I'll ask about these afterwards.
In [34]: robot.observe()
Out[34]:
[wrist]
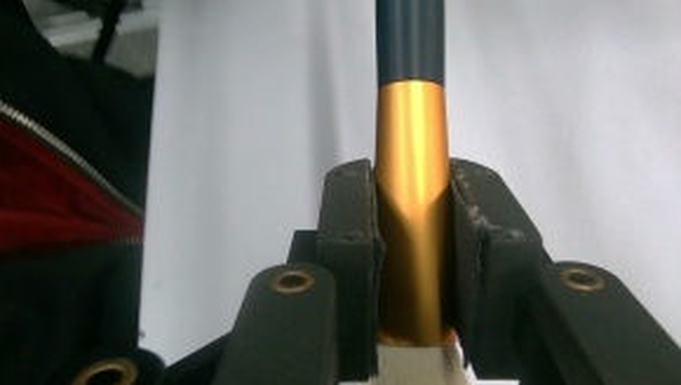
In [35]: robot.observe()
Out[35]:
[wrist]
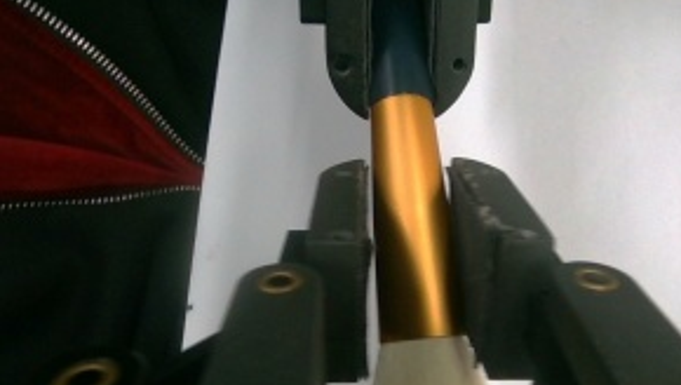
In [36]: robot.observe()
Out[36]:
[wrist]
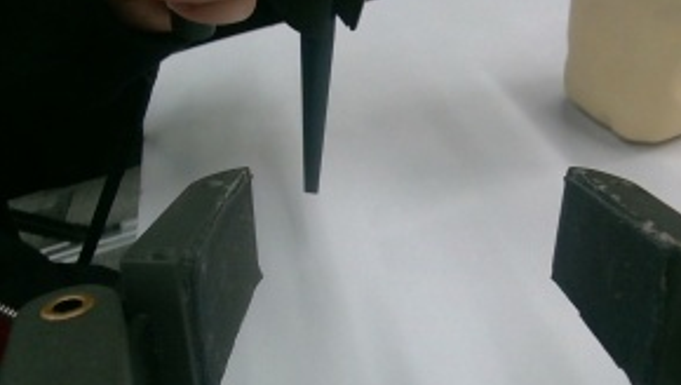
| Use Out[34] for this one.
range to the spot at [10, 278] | 0.21 m |
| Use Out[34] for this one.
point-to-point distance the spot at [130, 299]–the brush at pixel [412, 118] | 0.17 m |
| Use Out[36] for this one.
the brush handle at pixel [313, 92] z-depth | 0.20 m |
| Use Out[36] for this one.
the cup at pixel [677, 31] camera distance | 0.23 m |
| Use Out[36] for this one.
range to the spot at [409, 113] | 0.36 m |
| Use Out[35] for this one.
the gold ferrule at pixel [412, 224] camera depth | 0.08 m |
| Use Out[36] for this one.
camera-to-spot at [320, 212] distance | 0.30 m |
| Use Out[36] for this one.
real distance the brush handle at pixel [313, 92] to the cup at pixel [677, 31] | 0.18 m |
